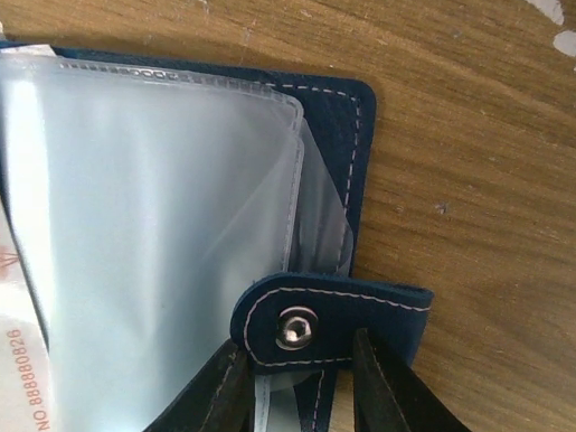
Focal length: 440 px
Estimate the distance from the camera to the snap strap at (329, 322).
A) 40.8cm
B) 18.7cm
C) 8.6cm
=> C) 8.6cm
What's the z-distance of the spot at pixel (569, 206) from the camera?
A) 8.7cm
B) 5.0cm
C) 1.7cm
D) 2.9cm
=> A) 8.7cm
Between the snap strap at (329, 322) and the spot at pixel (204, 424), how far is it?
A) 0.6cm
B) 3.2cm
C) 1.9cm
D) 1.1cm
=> B) 3.2cm
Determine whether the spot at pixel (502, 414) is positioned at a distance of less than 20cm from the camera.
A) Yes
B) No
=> A) Yes
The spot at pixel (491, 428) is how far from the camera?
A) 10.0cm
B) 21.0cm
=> A) 10.0cm
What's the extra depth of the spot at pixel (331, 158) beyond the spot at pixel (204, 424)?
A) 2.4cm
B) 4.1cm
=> A) 2.4cm
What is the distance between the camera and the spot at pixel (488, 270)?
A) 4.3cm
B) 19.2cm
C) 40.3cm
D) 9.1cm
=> D) 9.1cm
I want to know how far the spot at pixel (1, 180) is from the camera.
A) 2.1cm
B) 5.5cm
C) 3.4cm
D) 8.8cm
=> D) 8.8cm
